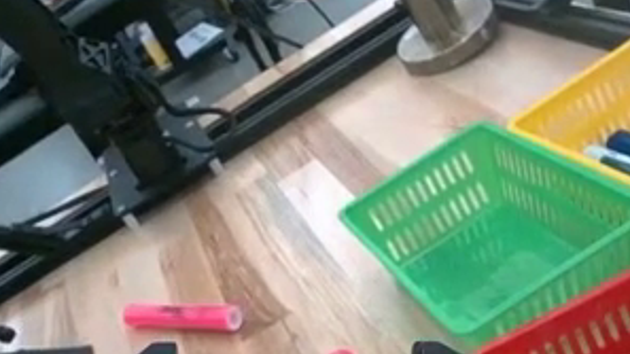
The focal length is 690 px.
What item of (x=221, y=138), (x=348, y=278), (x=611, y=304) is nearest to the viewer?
(x=611, y=304)

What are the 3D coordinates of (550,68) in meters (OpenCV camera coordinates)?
(0.188, -0.086, 0.598)

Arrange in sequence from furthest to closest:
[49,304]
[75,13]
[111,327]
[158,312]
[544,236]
[75,13] > [49,304] > [111,327] > [158,312] > [544,236]

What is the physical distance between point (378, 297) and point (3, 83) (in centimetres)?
93.7

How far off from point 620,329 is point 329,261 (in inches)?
9.00

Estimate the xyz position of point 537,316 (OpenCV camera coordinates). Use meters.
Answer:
(0.102, 0.065, 0.328)

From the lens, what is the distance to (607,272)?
334mm

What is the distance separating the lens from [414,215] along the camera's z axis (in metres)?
0.462

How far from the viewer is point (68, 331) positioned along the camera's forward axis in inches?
23.49

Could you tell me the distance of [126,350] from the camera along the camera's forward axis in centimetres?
53.2

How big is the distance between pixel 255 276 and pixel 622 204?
273 mm

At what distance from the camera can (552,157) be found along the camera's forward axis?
0.403 m

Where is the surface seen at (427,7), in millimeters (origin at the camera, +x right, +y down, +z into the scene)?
(100, -155, 671)

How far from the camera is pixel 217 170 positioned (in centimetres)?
72.2

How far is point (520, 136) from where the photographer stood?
43.4cm

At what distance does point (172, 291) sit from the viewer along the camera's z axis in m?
0.573

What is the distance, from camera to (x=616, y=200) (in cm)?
36.3

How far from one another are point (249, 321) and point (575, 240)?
223mm

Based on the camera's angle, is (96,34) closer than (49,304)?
No

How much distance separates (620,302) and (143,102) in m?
0.507

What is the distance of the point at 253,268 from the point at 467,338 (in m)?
0.256

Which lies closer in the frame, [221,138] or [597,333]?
[597,333]

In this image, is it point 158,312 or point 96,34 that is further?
point 96,34
